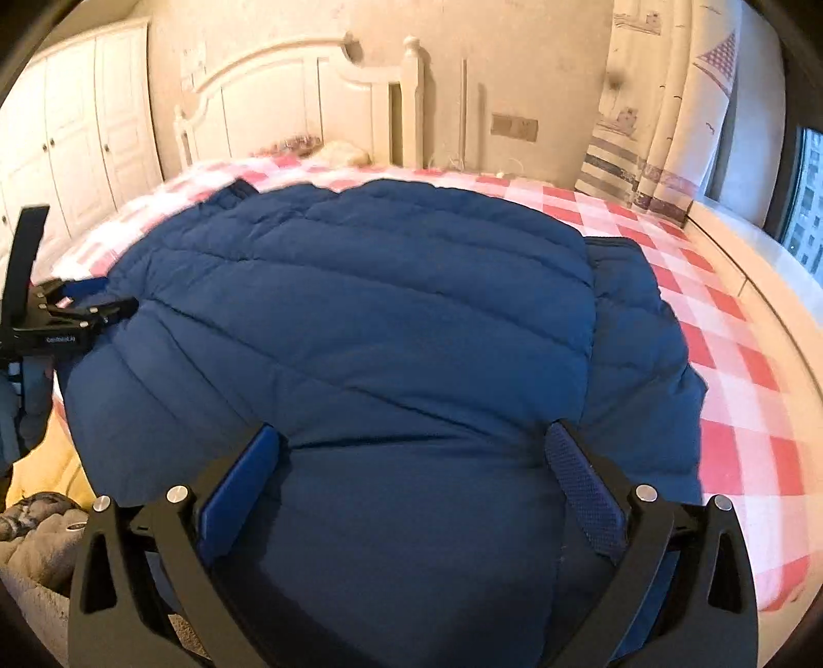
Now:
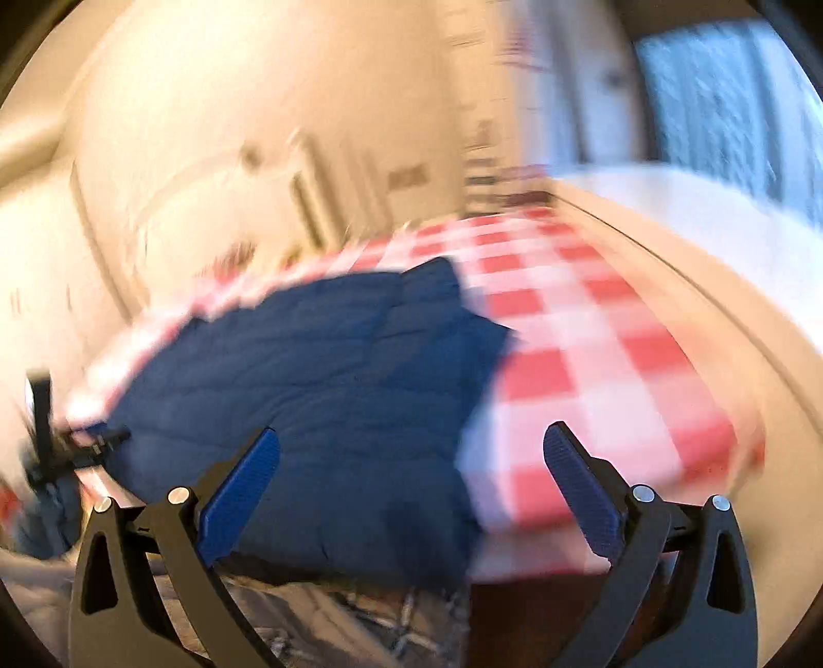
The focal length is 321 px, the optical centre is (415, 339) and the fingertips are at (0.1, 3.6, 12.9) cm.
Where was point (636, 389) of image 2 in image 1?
[777, 504]
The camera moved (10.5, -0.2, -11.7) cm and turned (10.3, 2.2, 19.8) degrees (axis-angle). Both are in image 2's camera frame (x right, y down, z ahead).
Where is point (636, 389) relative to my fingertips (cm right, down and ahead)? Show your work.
Same point in image 1: (777, 504)
Lens distortion: too large to triangulate
Depth ≈ 18.7 cm
Right of the camera ≈ 15.9 cm
Down from the camera ≈ 3.6 cm
Offset = (right, down, depth) - fingertips = (15.9, 3.6, 18.7) - (0.1, 3.6, 12.9) = (15.8, 0.0, 5.8) cm
Is that point where the fingertips would close? no
